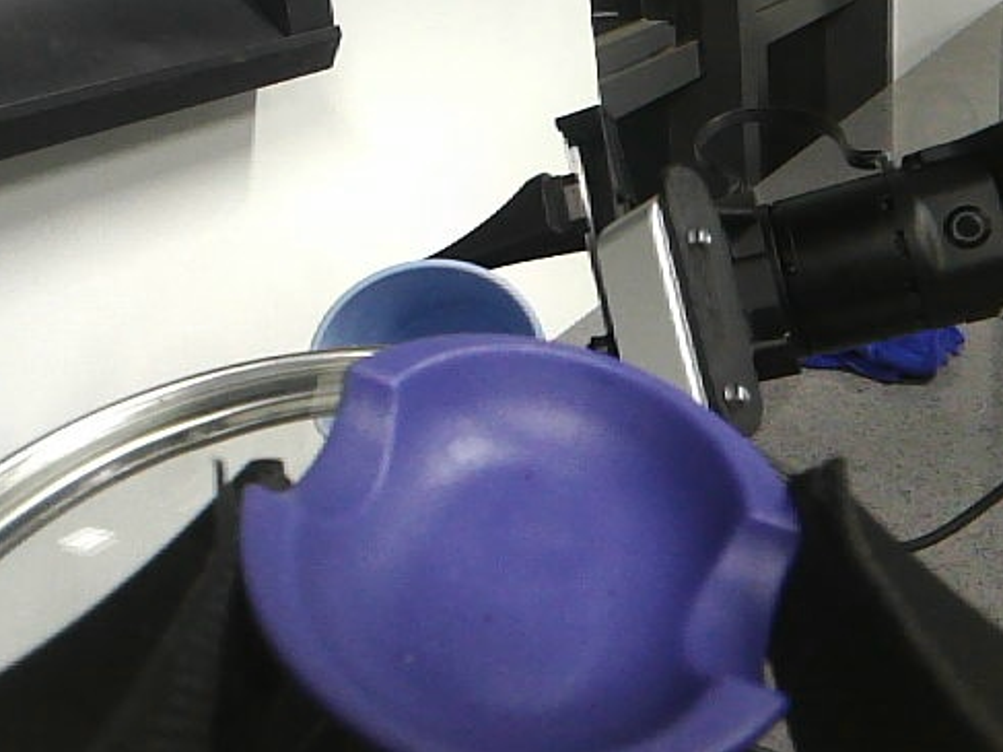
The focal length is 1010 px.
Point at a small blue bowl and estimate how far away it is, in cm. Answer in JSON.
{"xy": [522, 571], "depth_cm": 11.8}
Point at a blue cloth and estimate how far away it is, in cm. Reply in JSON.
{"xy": [915, 355], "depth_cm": 78.0}
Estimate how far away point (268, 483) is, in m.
0.12
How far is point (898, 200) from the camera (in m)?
0.32
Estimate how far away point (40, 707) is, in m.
0.08
